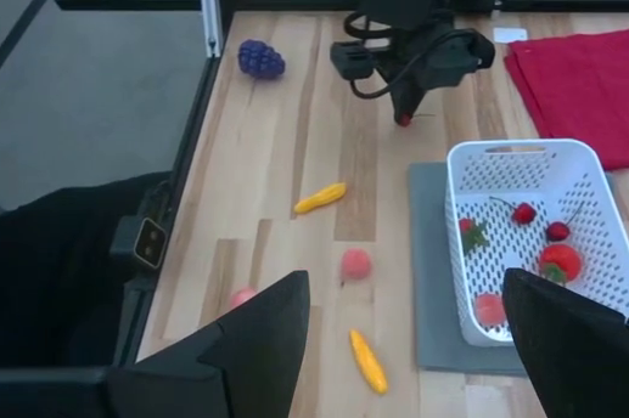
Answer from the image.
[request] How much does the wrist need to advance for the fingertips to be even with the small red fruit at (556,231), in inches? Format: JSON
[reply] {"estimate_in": 11.4}
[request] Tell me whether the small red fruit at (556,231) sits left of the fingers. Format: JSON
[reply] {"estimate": false}
